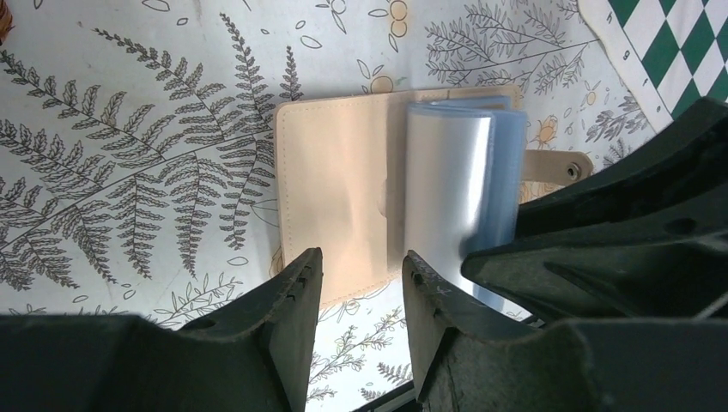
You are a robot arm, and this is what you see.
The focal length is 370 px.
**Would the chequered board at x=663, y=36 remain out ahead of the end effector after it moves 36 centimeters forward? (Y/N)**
N

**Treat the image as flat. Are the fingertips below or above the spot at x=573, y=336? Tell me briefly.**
The fingertips appear above the spot at x=573, y=336 in the image.

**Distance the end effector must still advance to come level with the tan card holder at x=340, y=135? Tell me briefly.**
The tan card holder: 5.6 centimeters.

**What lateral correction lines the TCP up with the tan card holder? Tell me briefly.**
Roughly 1.0 centimeters left for the tan card holder.

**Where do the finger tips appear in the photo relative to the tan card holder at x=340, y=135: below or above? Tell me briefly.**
In the photo, the finger tips are below the tan card holder at x=340, y=135.

